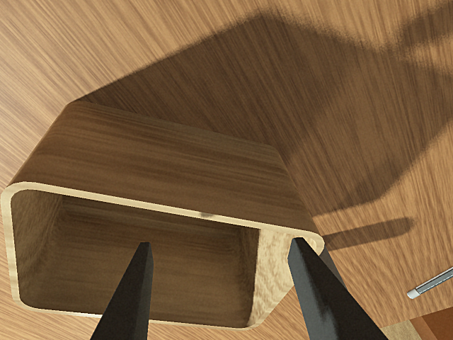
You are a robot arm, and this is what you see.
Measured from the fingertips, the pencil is 32.7 cm away.
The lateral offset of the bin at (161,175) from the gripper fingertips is 2.7 cm to the left.
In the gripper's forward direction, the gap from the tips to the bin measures 3.8 cm.
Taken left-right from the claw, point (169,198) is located 2.2 cm to the left.
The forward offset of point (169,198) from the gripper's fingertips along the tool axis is 2.2 cm.
